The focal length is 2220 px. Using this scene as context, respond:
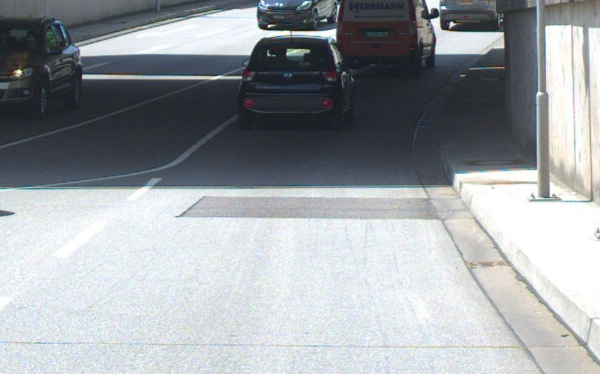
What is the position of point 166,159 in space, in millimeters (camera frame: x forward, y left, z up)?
(28928, 1732, 360)

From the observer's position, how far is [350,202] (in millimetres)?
22887

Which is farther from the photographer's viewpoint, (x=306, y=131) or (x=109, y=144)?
(x=306, y=131)

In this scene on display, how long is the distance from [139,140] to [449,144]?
4549mm

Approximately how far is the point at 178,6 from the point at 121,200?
49475mm

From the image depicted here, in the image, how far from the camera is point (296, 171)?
1067 inches

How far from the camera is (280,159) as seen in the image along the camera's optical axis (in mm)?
29276

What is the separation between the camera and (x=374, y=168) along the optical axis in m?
27.9

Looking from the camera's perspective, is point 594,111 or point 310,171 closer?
point 594,111

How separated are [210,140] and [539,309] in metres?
18.9

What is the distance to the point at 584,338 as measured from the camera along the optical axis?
41.0 ft

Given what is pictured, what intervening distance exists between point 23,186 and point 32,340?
12.4m

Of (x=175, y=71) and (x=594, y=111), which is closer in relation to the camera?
(x=594, y=111)

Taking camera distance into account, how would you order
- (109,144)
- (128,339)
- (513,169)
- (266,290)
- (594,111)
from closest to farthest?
(128,339)
(266,290)
(594,111)
(513,169)
(109,144)

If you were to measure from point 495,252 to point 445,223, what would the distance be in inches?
101

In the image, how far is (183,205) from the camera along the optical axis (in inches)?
877

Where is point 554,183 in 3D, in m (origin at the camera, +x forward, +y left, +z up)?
(23.27, -2.66, 0.03)

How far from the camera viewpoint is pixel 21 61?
122ft

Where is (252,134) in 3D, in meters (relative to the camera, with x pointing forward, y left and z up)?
(34.17, 0.72, 0.80)

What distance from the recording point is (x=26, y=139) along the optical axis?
3265 centimetres

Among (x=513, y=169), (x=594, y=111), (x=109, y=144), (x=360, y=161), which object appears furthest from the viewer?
(x=109, y=144)

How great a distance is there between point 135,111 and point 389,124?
507 cm

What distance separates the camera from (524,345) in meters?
12.3
